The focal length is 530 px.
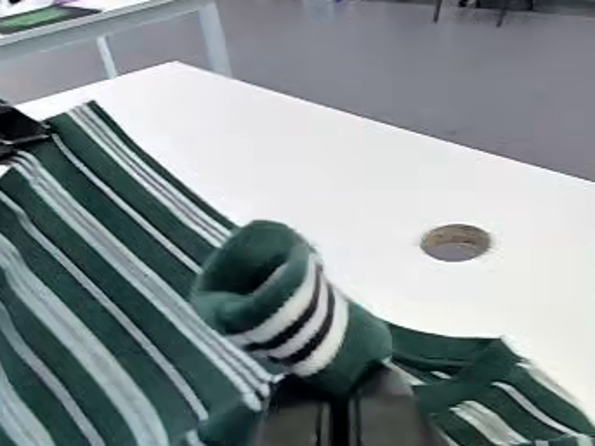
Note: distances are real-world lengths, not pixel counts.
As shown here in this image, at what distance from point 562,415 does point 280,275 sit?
0.676 ft

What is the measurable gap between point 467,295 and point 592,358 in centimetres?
8.5

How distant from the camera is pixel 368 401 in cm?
7.4

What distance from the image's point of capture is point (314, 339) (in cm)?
7.8

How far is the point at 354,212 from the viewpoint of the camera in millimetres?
433

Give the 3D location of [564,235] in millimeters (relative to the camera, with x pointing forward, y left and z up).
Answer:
(358, -189, -7)

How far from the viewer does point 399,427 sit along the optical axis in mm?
68

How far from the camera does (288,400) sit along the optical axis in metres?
0.076

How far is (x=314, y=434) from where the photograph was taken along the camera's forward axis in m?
0.068

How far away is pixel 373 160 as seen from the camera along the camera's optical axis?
505mm

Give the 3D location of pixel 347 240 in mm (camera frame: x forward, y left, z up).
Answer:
(400, -38, -13)

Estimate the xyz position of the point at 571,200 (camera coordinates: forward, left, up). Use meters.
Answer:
(0.392, -0.210, 0.018)

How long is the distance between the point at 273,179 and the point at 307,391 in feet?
1.418

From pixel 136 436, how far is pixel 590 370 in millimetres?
231

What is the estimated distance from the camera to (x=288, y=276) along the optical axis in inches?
3.26

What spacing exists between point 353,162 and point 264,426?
449mm

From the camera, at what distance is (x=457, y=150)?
491 millimetres
